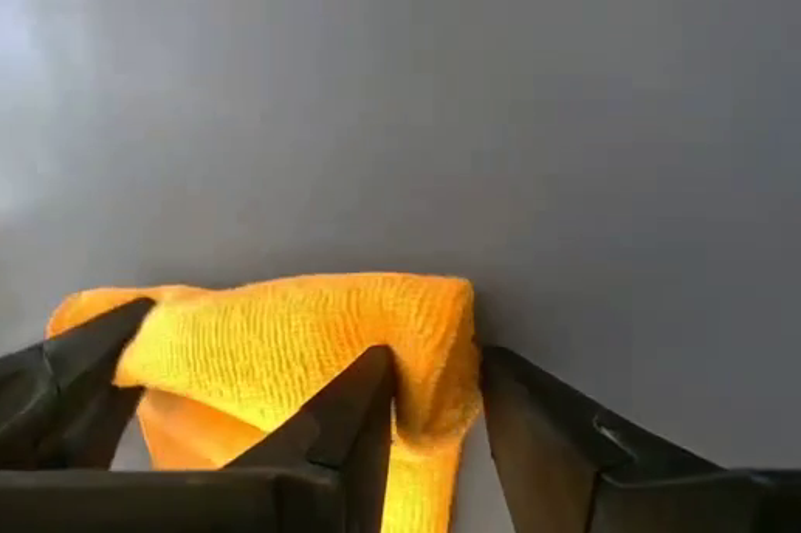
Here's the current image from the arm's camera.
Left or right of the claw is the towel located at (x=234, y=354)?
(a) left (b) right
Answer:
a
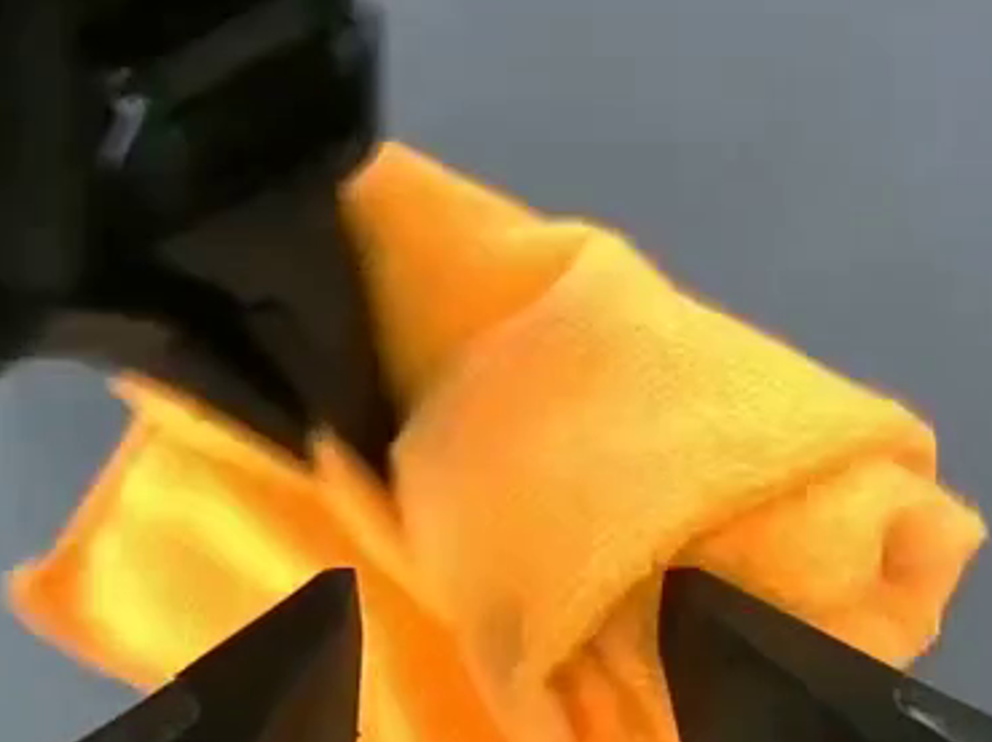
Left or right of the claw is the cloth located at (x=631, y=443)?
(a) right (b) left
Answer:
a
